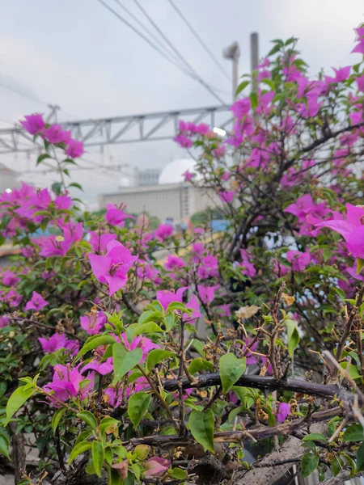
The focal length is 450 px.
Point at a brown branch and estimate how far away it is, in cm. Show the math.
Position in the image: (242, 435)
Endpoints: (124, 443), (340, 414)
Size in pixels = √((340 - 124)² + (443 - 414)²) = 218 px
Actual size ≈ 21.2 cm
Depth = focal length · actual size / size in pixels = 450 · 21.2 / 218 = 43.8 cm
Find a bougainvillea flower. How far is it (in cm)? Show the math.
Position in the image: (112, 266)
Endpoints: (110, 295), (119, 242)
Size in pixels = √((119 - 110)² + (295 - 242)²) = 54 px
Actual size ≈ 5.6 cm
Depth = focal length · actual size / size in pixels = 450 · 5.6 / 54 = 46.7 cm
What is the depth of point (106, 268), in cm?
47.7
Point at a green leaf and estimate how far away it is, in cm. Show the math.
Position in the image: (202, 428)
Endpoints: (198, 411), (212, 452)
Size in pixels = √((212 - 198)² + (452 - 411)²) = 43 px
Actual size ≈ 4.1 cm
Depth = focal length · actual size / size in pixels = 450 · 4.1 / 43 = 42.9 cm
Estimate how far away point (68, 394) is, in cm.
46.7
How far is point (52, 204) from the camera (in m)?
0.653
